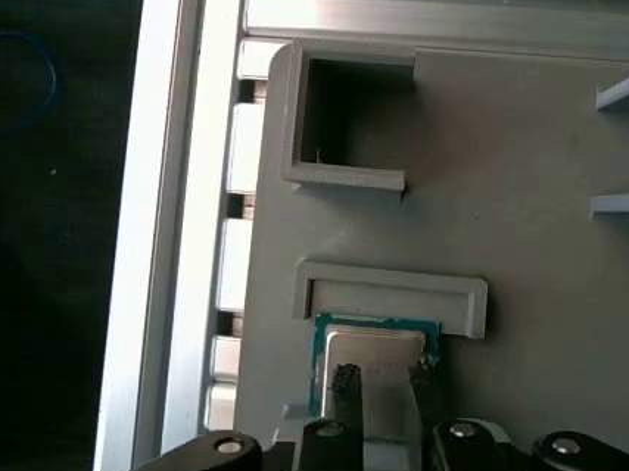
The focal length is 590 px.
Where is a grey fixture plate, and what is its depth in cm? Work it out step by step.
Location: (503, 143)
Edge pixels: (529, 443), (557, 58)
Apparent size = sqrt((557 - 529)^2 + (443 - 58)^2) = 386 px
Real size ≈ 12.2 cm
Depth = focal length * real size / apparent size = 590 * 12.2 / 386 = 18.6 cm
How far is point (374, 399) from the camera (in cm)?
16.2
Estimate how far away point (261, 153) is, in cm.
19.4
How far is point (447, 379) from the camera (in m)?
0.184
